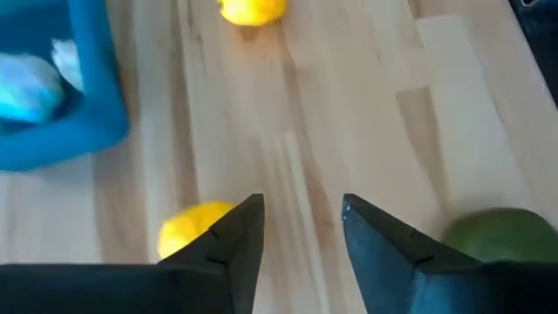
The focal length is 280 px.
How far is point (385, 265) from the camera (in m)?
0.072
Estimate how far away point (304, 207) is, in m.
0.227
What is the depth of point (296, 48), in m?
0.260
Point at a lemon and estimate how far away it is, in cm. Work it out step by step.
Position in the image: (193, 228)
Edge pixels: (158, 244), (222, 202)
Apparent size = sqrt((222 - 158)^2 + (244 - 202)^2) = 77 px
True size ≈ 5.1 cm
Distance from the camera = focal length * true size / apparent size = 280 * 5.1 / 77 = 18.5 cm
